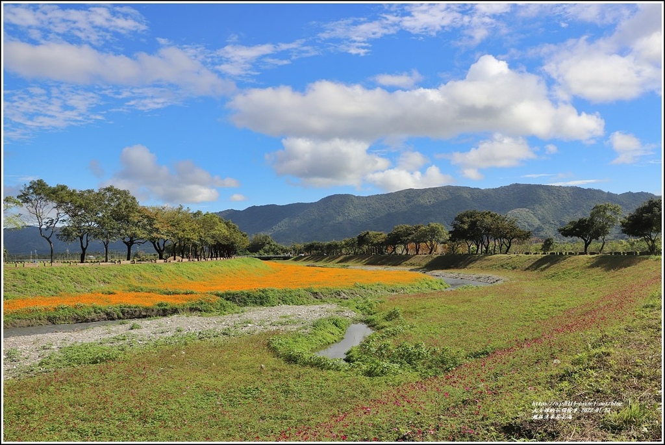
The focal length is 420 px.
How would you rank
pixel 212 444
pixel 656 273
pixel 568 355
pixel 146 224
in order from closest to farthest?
1. pixel 212 444
2. pixel 568 355
3. pixel 656 273
4. pixel 146 224

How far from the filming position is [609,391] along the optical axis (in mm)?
11352

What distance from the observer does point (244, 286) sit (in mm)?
51594

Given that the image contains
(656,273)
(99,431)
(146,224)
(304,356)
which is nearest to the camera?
(99,431)

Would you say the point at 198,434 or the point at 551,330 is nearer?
the point at 198,434

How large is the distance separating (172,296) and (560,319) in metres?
34.6

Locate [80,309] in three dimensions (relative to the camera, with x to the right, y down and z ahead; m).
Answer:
(-20.76, 7.18, 34.78)

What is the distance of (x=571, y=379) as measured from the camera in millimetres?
12914

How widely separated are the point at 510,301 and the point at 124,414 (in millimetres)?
30483

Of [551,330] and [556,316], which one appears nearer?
[551,330]

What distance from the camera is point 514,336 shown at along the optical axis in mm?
21000

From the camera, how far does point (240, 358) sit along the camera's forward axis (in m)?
20.0

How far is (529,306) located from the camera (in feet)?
100

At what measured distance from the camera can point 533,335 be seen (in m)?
20.3

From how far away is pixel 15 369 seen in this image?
18.6m

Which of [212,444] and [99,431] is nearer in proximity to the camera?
[212,444]

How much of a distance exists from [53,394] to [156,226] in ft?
227

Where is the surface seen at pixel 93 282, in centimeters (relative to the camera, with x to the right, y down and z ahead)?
(-2715, 680, 4797)

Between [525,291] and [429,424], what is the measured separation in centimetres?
3618

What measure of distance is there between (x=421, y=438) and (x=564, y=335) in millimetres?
11315

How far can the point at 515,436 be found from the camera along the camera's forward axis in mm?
10055

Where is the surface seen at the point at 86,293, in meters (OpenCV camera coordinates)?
(-24.65, 7.16, 42.28)

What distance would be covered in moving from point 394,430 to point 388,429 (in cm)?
18
